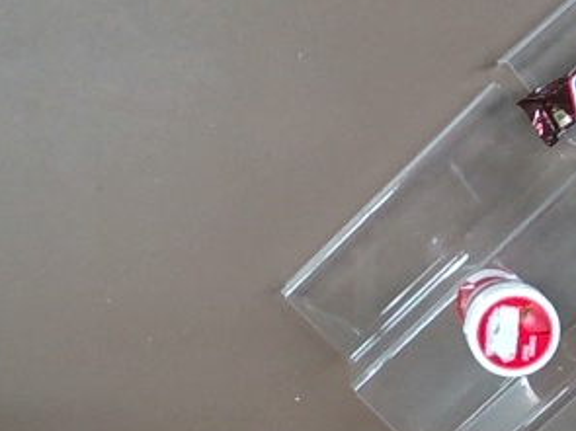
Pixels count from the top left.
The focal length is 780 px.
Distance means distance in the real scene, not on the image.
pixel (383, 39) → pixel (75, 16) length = 9.1 inches
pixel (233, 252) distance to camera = 24.3 inches
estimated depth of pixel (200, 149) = 24.1 inches
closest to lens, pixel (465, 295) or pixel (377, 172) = pixel (465, 295)
